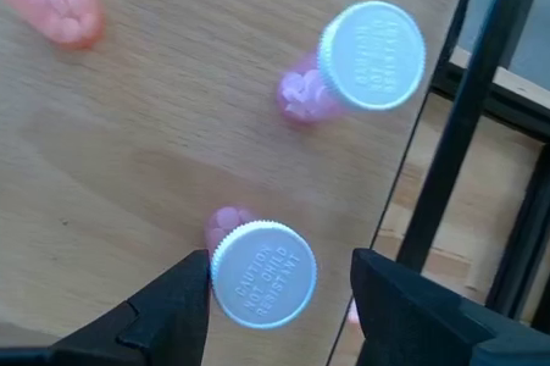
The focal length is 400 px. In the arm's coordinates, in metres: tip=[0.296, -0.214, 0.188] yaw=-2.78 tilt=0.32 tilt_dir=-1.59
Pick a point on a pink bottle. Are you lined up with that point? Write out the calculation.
Pink bottle: at (262, 273)
Going straight down, the gripper lands at: (288, 263)
Error right in the picture ~ -0.009 m
Error up in the picture ~ 0.000 m
Picture right, in the arm's axes = (cos(yaw), sin(yaw)) = (cos(-2.78), sin(-2.78)) = (-0.935, -0.354)
Picture up, in the arm's axes = (-sin(yaw), cos(yaw)) = (0.354, -0.935)
Move = error right * picture right + error up * picture up = -0.009 * (-0.935, -0.354) + 0.000 * (0.354, -0.935) = (0.008, 0.003) m
Goal = tip + move = (0.296, -0.214) + (0.008, 0.003) = (0.304, -0.211) m
Distance to move = sqrt(0.008**2 + 0.003**2) = 0.009 m
Lined up (within 0.02 m)? 0.009 < 0.02, so yes
